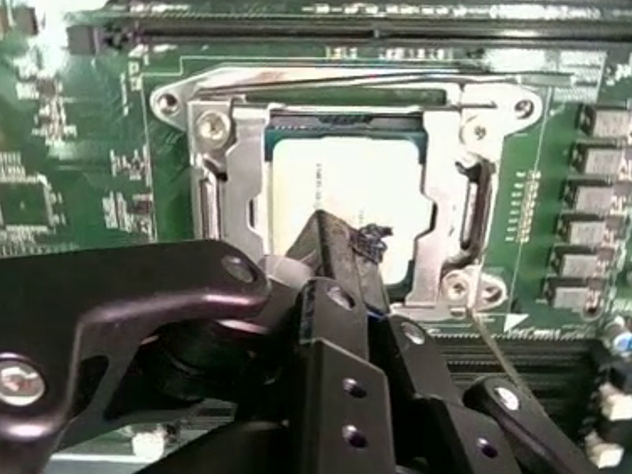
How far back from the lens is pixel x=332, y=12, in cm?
16.9 cm from the camera.
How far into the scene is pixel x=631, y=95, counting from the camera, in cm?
About 18.1 cm.
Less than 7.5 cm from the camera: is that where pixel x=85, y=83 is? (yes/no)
No.
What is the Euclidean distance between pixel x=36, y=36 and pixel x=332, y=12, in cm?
~7.6 cm
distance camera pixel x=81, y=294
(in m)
About 0.085 m.
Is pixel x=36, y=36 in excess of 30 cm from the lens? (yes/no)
No.
